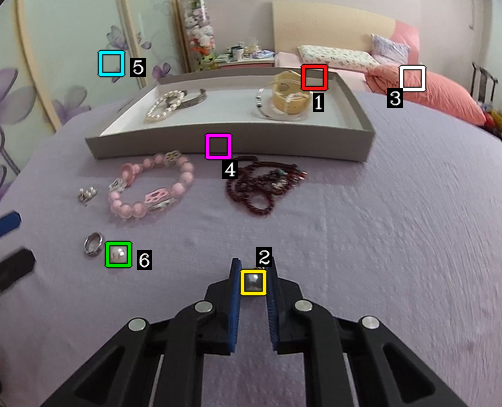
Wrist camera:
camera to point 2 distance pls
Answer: 11.9cm
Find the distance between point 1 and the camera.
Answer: 30.6cm
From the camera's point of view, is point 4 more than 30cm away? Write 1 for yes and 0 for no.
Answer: 0
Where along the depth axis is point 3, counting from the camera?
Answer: 74.9cm
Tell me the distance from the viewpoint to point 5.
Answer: 90.7cm
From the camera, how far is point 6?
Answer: 13.2cm
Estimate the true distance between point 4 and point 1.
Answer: 23.1cm
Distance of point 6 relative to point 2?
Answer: 9.7cm
